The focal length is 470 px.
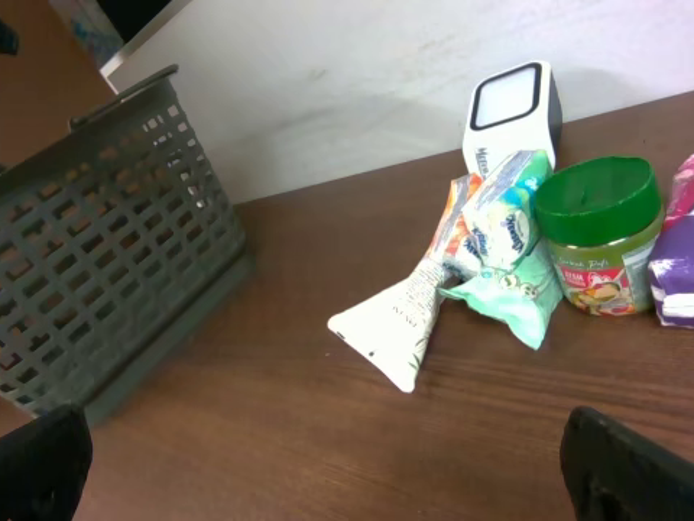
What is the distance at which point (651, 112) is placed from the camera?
0.51m

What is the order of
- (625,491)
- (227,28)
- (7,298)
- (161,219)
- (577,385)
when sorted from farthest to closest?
1. (227,28)
2. (161,219)
3. (7,298)
4. (577,385)
5. (625,491)

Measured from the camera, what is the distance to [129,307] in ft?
1.78

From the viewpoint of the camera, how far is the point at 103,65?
0.98 m

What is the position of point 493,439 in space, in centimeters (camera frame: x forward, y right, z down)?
(28.2, 8.6, 10.6)

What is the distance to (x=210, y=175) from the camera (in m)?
0.62

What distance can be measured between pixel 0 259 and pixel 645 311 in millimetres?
547

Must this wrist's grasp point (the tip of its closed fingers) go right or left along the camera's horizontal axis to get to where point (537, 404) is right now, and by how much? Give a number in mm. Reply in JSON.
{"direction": "right", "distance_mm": 119}

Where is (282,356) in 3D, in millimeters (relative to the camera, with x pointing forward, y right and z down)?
(457, -64, 94)

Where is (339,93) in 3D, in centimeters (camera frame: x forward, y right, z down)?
(72.4, -1.3, -25.8)

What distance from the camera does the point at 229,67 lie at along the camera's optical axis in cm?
79.8

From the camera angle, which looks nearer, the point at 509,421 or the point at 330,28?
the point at 509,421

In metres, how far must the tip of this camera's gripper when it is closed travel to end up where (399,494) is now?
0.22

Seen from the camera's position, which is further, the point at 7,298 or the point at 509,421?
the point at 7,298

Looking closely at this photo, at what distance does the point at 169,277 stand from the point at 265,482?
0.33m

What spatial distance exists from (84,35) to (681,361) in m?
1.14

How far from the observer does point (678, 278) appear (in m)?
0.26

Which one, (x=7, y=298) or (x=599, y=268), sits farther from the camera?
(x=7, y=298)

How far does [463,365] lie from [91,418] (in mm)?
427

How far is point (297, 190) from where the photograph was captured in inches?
35.53

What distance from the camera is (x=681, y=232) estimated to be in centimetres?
26.4

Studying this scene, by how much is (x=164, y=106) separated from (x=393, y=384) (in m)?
0.43

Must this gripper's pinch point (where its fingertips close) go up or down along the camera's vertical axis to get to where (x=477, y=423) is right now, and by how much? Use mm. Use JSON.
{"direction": "down", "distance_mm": 66}

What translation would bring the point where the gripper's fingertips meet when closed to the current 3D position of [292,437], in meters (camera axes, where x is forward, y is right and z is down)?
(0.266, -0.037, 0.102)

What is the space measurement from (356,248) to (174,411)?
0.902 ft

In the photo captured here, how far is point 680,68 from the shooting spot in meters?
0.50

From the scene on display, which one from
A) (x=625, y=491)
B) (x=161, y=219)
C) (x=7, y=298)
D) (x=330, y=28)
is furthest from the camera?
(x=330, y=28)
